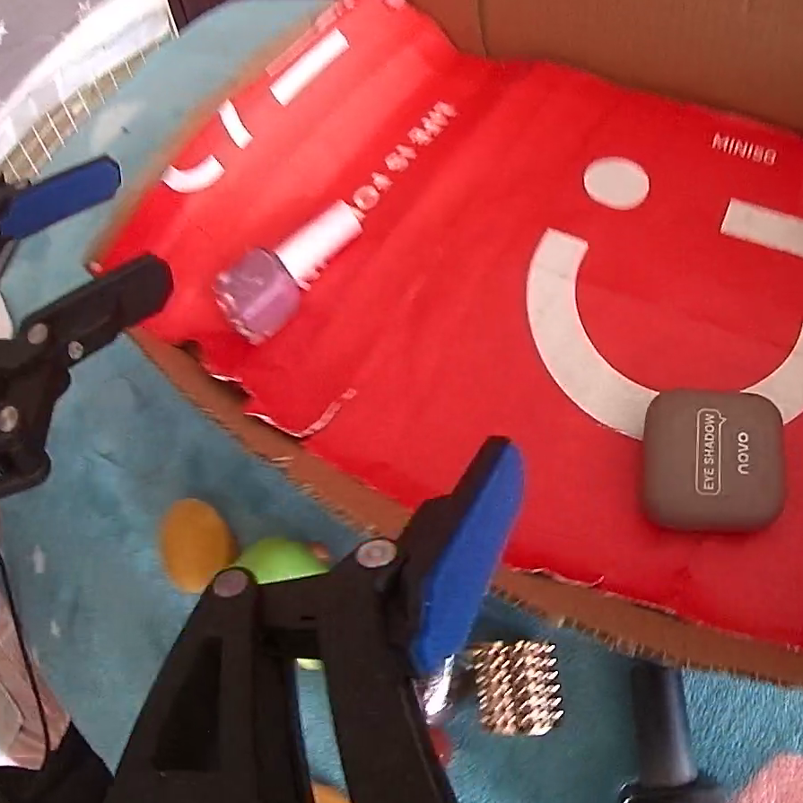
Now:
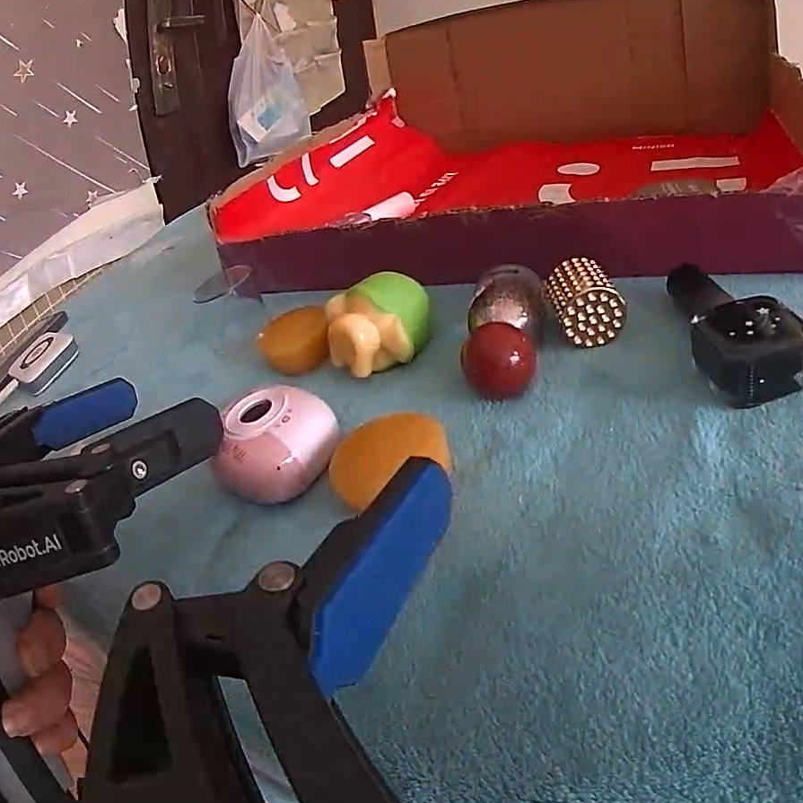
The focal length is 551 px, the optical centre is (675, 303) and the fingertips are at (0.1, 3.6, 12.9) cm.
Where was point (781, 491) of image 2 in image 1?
out of view
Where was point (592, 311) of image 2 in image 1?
[528, 704]
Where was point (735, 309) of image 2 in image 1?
out of view
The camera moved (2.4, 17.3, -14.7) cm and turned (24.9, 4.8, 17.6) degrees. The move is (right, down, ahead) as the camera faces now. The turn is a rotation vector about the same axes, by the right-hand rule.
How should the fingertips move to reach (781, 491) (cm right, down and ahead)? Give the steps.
In image 1: out of view, so can't triangulate
Depth: about 13.9 cm
Right of the camera: about 2.8 cm
Down from the camera: about 5.0 cm
From the fingertips = (right, down, depth) - fingertips = (2.8, 5.0, 13.9) - (0.1, 3.6, 12.9) = (2.7, 1.4, 1.0) cm
Between the fingers? maybe
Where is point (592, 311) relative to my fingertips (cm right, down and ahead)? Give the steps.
In image 1: (528, 704)
Lens distortion: too large to triangulate
Depth: about 20.1 cm
Right of the camera = (x - centre x) * depth / focal length = (592 - 675) * 20.1 / 551 = -3.0 cm
Down from the camera = (y - centre y) * depth / focal length = (311 - 303) * 20.1 / 551 = 0.3 cm
From the fingertips = (right, down, depth) - fingertips = (-3.0, 0.3, 20.1) - (0.1, 3.6, 12.9) = (-3.1, -3.3, 7.2) cm
Between the fingers? no
